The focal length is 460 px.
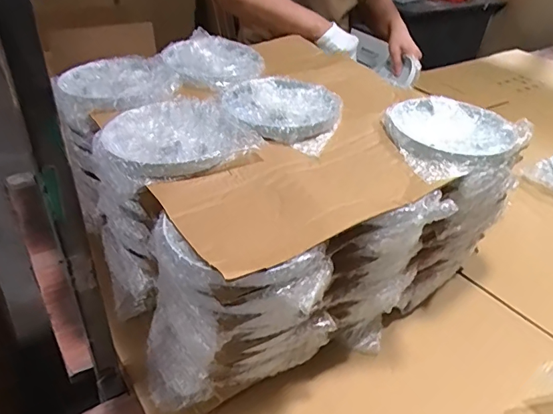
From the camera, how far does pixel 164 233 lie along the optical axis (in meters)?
0.37

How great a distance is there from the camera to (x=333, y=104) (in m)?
0.53

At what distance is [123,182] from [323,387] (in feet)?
0.93

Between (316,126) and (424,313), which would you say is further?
(424,313)

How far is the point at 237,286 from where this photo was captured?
0.35 meters

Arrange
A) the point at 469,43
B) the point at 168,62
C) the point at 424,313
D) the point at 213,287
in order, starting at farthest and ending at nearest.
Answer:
the point at 469,43, the point at 168,62, the point at 424,313, the point at 213,287

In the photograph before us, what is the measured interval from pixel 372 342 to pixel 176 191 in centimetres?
27.5

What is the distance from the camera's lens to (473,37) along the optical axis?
5.839 ft

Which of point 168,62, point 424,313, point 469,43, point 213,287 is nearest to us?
point 213,287

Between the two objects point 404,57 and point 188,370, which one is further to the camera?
point 404,57

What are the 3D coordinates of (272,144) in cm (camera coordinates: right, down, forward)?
(-0.4, -6.3, 46.6)

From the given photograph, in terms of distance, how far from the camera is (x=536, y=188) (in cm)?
75.4

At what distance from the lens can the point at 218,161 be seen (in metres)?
0.44

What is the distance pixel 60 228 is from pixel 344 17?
2.956 feet

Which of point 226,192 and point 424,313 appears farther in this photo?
point 424,313

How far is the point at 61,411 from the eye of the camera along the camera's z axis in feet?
3.39

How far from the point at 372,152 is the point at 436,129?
9.4cm

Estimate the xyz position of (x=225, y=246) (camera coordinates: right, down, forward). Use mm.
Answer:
(-41, 32, 372)

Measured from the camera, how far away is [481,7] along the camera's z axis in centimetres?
168.1

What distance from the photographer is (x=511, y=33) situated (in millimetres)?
1740

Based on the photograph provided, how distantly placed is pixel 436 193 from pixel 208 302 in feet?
0.78

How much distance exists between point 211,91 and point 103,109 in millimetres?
129

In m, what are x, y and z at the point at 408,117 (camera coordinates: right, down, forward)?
(0.155, -0.105, 0.539)
